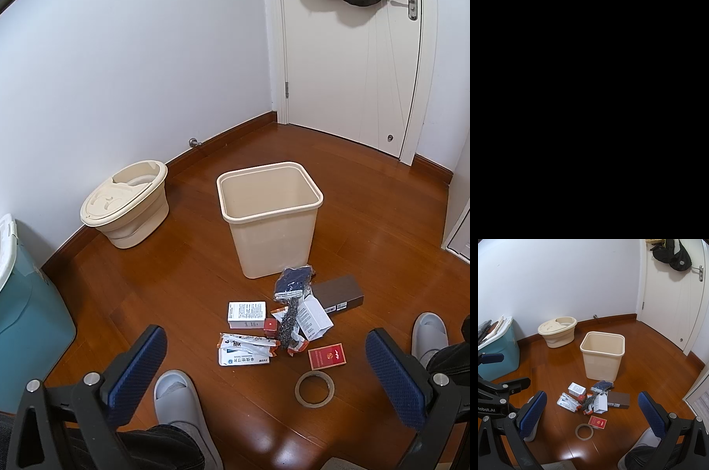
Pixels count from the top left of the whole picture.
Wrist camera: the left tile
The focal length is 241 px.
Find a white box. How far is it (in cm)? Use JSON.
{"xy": [247, 313], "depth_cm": 58.9}
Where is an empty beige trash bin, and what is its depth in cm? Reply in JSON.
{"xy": [270, 219], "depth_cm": 53.1}
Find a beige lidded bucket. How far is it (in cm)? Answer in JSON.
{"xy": [125, 203], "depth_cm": 68.5}
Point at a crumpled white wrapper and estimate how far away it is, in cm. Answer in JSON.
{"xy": [245, 349], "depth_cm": 56.1}
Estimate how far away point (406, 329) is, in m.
0.572
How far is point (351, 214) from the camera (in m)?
0.867
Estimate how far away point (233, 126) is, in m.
1.261
